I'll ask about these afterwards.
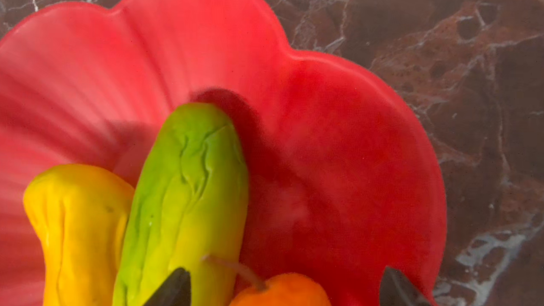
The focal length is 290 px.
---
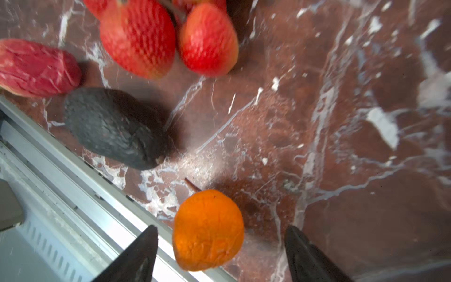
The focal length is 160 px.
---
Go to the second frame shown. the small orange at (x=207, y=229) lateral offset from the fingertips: 0.6 cm to the left
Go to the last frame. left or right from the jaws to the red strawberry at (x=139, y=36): Left
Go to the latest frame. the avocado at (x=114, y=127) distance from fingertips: 9.4 cm
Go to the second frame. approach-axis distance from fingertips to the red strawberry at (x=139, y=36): 2.4 cm
